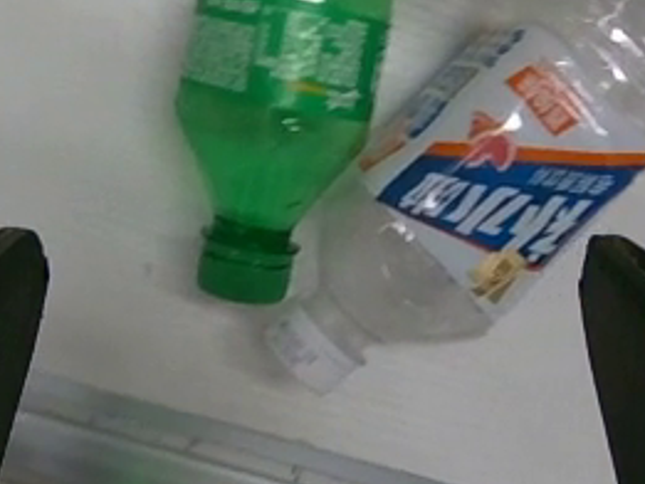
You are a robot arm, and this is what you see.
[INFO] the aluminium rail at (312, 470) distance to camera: 0.369 metres
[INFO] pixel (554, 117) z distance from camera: 0.280 metres
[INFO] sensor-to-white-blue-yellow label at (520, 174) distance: 0.283 metres
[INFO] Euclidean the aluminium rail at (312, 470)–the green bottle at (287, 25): 0.175 metres
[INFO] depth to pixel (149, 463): 0.365 metres
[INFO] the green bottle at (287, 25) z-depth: 0.272 metres
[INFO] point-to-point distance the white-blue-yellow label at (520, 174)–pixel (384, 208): 0.041 metres
